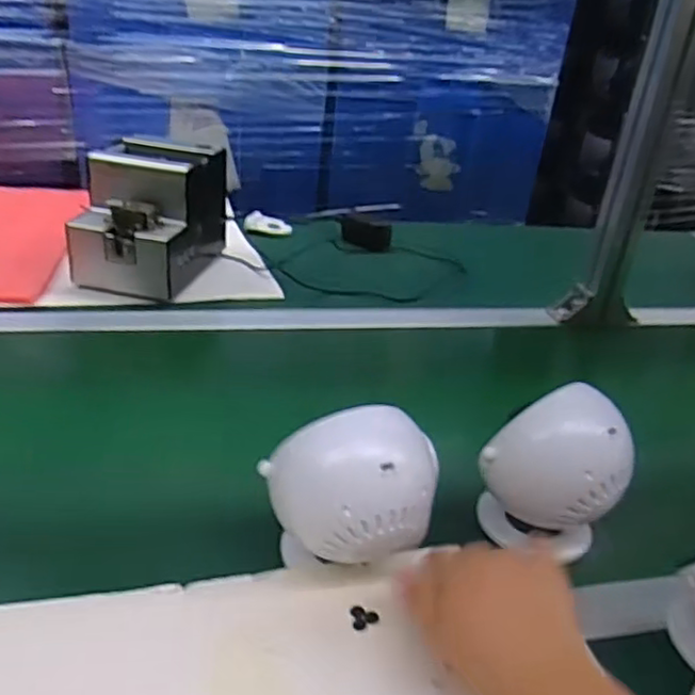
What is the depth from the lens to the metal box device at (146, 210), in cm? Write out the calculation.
Opposite edges: (145, 138), (146, 300)
Actual size across the line of sight: about 19.7 cm
Size in pixels = sqrt((146 - 145)^2 + (300 - 138)^2) = 162 px
Focal length: about 710 px
Distance = focal length * actual size / size in pixels = 710 * 19.7 / 162 = 86.3 cm
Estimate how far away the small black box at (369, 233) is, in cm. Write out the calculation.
Opposite edges: (340, 225), (391, 241)
Actual size across the line of sight: about 8.0 cm
Size in pixels = sqrt((391 - 340)^2 + (241 - 225)^2) = 53 px
Distance = focal length * actual size / size in pixels = 710 * 8.0 / 53 = 107.2 cm
